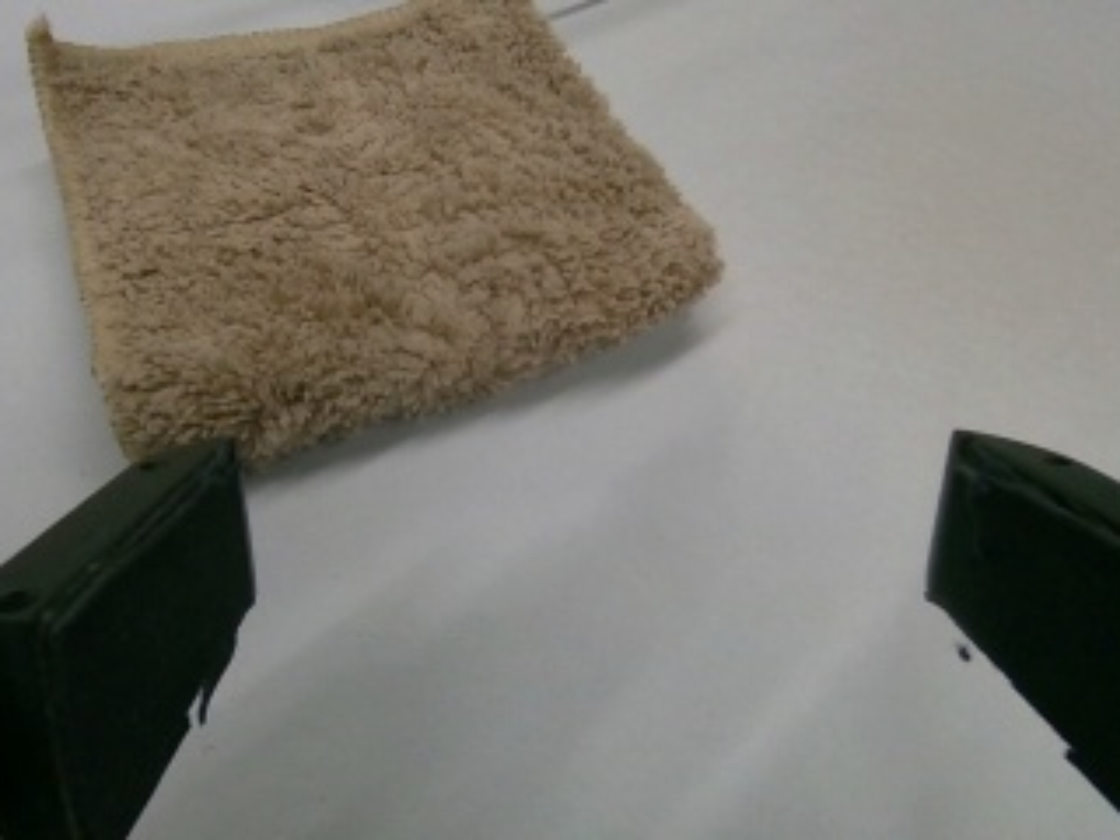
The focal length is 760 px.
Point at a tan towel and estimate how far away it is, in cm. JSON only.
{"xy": [379, 222], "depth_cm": 16.5}
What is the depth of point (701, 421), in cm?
16.3
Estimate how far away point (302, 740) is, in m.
0.120
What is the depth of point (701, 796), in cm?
12.1
